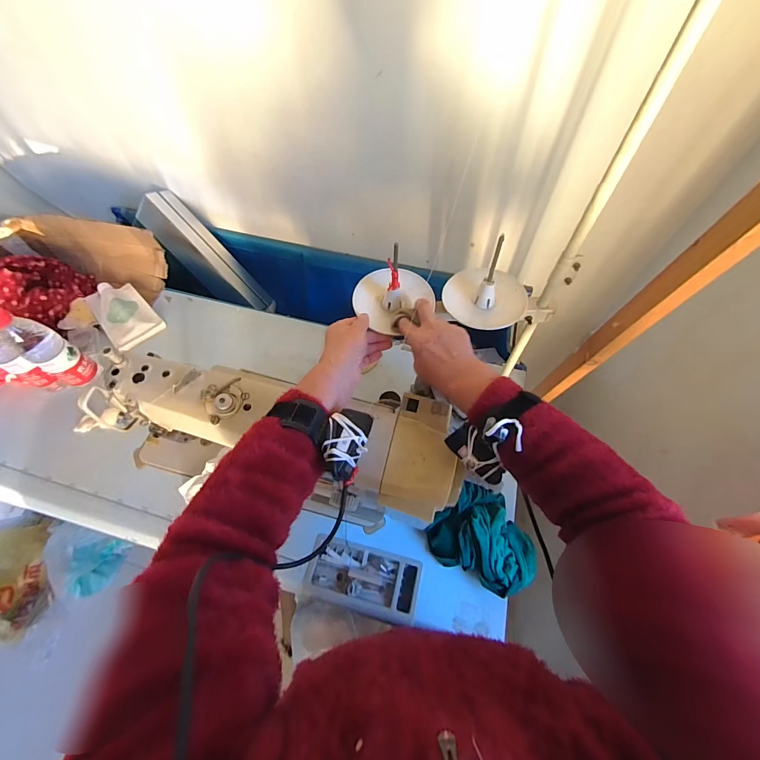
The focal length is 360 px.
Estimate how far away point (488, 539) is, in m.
0.557
